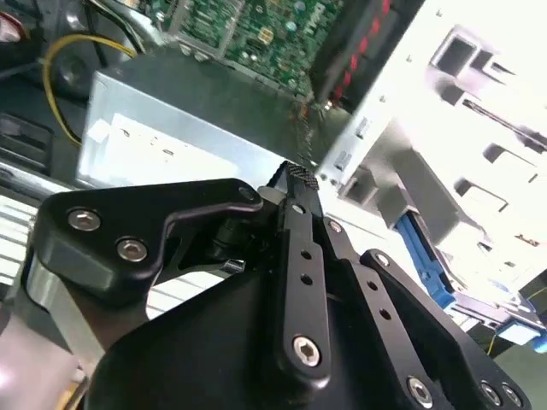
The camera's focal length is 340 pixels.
Query: Straight-line distance, the point at (370, 251) to the point at (361, 81), in mm?
Result: ~109 mm.
Query: The point at (512, 276) is how far from the camera, in mm?
Result: ~467 mm.
Query: Looking at this photo, what's the depth of the point at (361, 81), in mm?
Result: ~183 mm.
Query: Camera-to-point at (370, 251) range, in mm?
Result: ~114 mm.
Query: Range to the point at (511, 190), in mm?
Result: ~385 mm.
Query: What distance is the point at (528, 227) from the camera at, in mm?
Result: ~423 mm.
Query: Estimate the true distance between the point at (512, 276) and the point at (528, 227). In mm, please.
Result: ~84 mm.
Query: Which is nearest the camera out of the point at (148, 43) and the point at (70, 194)?
Result: The point at (70, 194).
